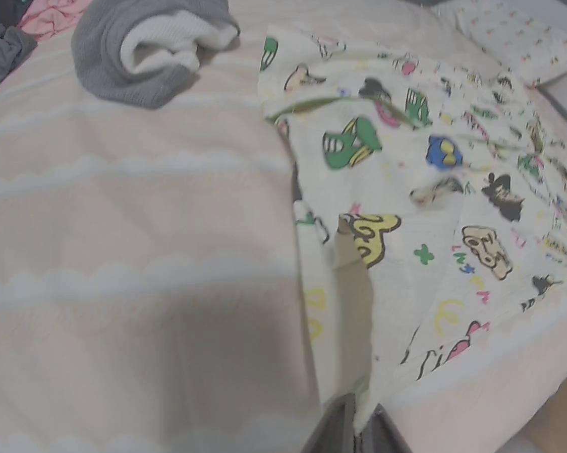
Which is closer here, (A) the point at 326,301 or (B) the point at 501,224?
(A) the point at 326,301

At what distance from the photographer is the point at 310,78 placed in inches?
9.42

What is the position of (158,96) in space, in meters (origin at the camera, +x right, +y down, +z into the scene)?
(-0.100, -0.100, 0.195)

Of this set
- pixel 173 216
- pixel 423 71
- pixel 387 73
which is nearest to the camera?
pixel 173 216

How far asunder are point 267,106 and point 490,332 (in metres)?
0.230

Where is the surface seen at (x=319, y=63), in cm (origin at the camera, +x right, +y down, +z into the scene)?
(2.7, -16.4, 24.4)

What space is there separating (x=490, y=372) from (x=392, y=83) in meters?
0.268

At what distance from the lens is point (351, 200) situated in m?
0.155

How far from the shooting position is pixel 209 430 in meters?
0.086

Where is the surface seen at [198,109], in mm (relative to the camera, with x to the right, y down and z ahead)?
(-69, -91, 203)

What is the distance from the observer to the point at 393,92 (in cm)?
23.2

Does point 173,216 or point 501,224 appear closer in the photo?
point 173,216

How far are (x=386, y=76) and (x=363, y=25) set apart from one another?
30.2 cm

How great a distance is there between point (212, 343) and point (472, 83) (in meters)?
0.565

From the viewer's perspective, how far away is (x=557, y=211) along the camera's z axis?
21.5 cm

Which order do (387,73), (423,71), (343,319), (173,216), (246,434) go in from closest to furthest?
(246,434)
(343,319)
(173,216)
(387,73)
(423,71)

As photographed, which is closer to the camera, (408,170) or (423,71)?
(408,170)

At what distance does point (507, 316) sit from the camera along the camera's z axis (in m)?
0.112

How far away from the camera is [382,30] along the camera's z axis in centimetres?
44.0

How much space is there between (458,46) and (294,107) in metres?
0.796

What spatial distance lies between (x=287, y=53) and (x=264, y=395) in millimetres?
264

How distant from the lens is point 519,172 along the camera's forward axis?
0.744 ft

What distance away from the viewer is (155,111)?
198 mm
